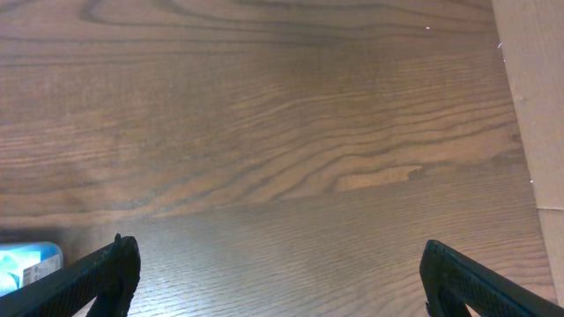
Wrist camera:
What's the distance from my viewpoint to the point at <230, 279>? 0.331 m
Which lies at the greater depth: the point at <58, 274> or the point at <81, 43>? the point at <81, 43>
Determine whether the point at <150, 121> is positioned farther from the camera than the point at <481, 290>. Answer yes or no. yes
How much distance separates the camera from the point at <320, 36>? 0.376 m
